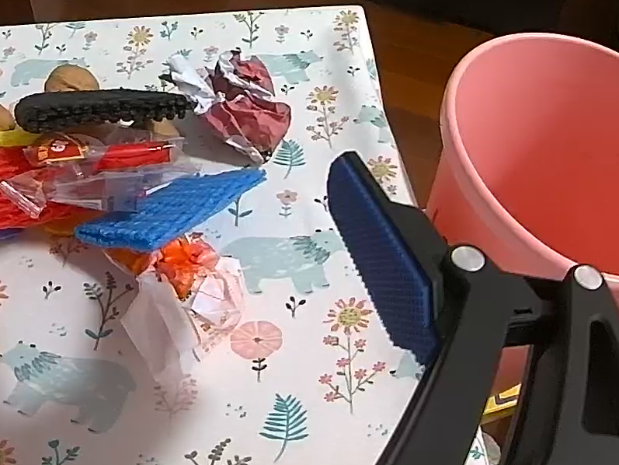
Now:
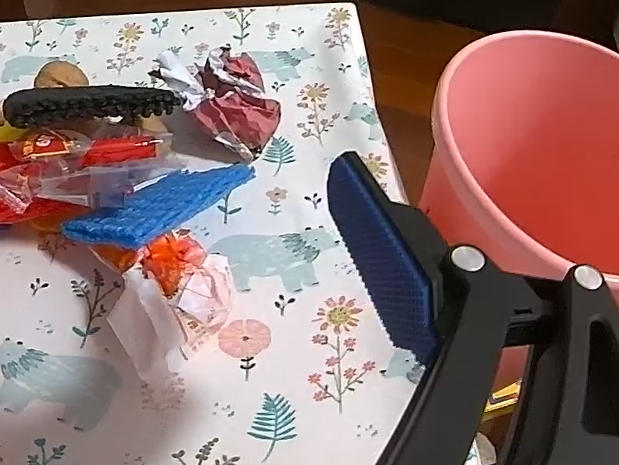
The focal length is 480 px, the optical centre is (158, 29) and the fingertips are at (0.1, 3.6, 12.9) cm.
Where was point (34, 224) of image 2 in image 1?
[47, 228]
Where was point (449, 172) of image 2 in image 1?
[457, 173]
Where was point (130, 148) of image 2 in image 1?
[144, 153]
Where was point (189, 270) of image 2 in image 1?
[202, 273]
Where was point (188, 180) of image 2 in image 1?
[200, 184]
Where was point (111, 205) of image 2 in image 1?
[125, 209]
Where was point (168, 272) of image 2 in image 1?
[182, 275]
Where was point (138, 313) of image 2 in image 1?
[152, 316]
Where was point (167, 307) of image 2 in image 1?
[180, 309]
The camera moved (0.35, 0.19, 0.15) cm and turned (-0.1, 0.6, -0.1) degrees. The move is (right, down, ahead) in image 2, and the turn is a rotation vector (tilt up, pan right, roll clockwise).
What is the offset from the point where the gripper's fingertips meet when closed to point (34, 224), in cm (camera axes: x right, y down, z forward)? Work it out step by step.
Same point in image 1: (47, 228)
Lens distortion: too large to triangulate
Estimated depth: about 24.4 cm
Right of the camera: about -6.9 cm
Down from the camera: about 10.8 cm
From the fingertips = (right, down, depth) - fingertips = (-6.9, 10.8, 24.4) - (0.1, 3.6, 12.9) = (-7.0, 7.2, 11.5) cm
Between the fingers? no
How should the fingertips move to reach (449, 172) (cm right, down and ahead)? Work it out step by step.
Same point in image 1: (457, 173)
Lens distortion: too large to triangulate
Estimated depth: about 20.4 cm
Right of the camera: about 14.8 cm
Down from the camera: about 7.2 cm
From the fingertips = (right, down, depth) - fingertips = (14.8, 7.2, 20.4) - (0.1, 3.6, 12.9) = (14.7, 3.6, 7.5) cm
Between the fingers? no
